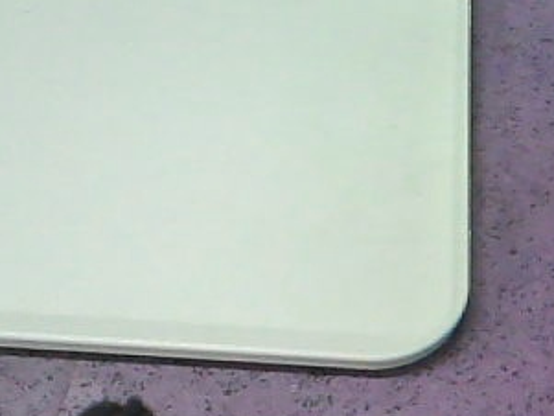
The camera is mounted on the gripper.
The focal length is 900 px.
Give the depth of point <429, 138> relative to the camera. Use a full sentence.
Along the camera's viewing axis, point <429, 138> is 38.2 centimeters out.
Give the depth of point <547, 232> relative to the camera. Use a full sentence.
Along the camera's viewing axis, point <547, 232> is 34.4 centimeters out.
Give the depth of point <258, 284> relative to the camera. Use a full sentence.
Along the camera's viewing axis, point <258, 284> is 33.5 centimeters out.
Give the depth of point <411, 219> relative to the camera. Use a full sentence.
Along the camera's viewing axis, point <411, 219> is 35.1 centimeters out.
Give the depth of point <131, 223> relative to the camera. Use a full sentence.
Along the camera's viewing axis, point <131, 223> is 35.9 centimeters out.
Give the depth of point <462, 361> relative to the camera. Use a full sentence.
Along the camera's viewing axis, point <462, 361> is 30.7 centimeters out.
